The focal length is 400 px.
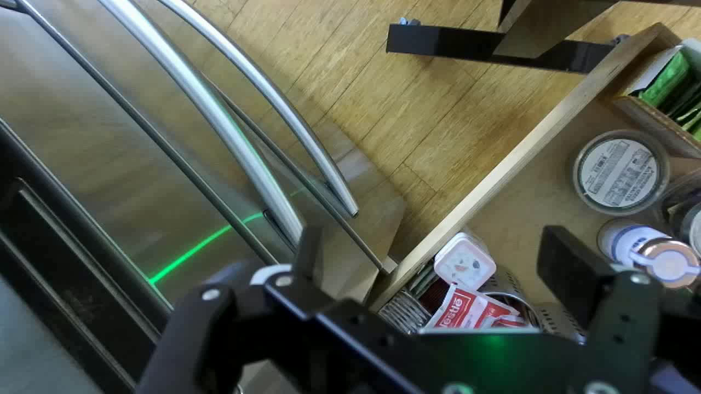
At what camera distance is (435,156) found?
3.848ft

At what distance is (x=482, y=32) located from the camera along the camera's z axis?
1017mm

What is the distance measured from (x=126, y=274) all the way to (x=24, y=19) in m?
0.285

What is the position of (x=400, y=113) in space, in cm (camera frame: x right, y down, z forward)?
(13.9, -25.1, 117.7)

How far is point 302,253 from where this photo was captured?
13.5 cm

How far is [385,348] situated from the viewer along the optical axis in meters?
0.082

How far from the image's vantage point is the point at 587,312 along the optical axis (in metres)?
0.128

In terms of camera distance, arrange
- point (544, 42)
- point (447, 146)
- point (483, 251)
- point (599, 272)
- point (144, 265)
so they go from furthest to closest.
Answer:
point (447, 146) > point (544, 42) > point (483, 251) > point (144, 265) > point (599, 272)

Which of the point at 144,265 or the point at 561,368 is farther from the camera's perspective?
the point at 144,265

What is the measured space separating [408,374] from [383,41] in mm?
1187

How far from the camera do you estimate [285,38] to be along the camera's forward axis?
1.214 m

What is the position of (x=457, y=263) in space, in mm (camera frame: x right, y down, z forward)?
(144, 90, 553)

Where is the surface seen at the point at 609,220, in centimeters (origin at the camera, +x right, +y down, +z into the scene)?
(39.7, 3.5, 62.1)

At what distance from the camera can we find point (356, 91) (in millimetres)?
1194

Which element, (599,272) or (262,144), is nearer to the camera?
(599,272)

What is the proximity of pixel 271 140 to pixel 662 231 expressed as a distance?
580 millimetres

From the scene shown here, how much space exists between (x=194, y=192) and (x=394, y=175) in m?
0.872

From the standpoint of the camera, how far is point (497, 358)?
8.8 centimetres

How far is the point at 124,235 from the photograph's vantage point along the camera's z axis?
0.290 meters

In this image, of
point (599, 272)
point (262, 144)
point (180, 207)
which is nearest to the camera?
point (599, 272)

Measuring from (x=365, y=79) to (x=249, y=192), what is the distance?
0.819 meters

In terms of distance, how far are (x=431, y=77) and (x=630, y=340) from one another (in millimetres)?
1134

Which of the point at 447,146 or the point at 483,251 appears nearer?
the point at 483,251
